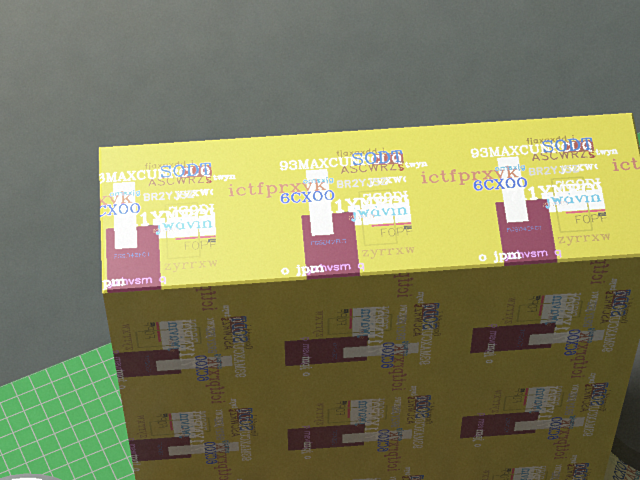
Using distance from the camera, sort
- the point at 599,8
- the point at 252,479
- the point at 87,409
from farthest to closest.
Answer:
the point at 599,8 → the point at 87,409 → the point at 252,479

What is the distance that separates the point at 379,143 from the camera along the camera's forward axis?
2.225 ft

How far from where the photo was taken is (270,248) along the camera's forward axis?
0.656 meters

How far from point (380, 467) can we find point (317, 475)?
0.078 feet

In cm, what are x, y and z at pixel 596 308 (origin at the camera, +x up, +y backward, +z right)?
(-2.3, -68.0, 9.2)

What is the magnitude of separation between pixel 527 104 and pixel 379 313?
71.4 centimetres

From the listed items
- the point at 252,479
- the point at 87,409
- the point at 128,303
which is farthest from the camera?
the point at 87,409

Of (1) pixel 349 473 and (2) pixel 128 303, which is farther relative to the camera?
(1) pixel 349 473

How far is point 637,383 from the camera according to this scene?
0.817 meters

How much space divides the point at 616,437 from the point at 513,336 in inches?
5.94

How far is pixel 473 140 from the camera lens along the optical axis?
26.72 inches

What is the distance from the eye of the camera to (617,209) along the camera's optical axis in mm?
664

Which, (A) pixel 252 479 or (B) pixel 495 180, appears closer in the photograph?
(B) pixel 495 180

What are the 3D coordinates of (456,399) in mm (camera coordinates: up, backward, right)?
(-56, -727, 48)

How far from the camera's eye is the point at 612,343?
2.301 ft

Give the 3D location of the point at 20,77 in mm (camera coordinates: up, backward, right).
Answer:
(88, -1110, -162)

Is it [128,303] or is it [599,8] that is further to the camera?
[599,8]

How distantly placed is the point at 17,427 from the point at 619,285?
367 mm

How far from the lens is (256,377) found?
0.702 meters

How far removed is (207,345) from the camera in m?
0.681

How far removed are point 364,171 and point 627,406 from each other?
204 millimetres

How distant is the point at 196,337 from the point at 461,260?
9.2 cm

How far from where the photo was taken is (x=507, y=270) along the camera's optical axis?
656 mm
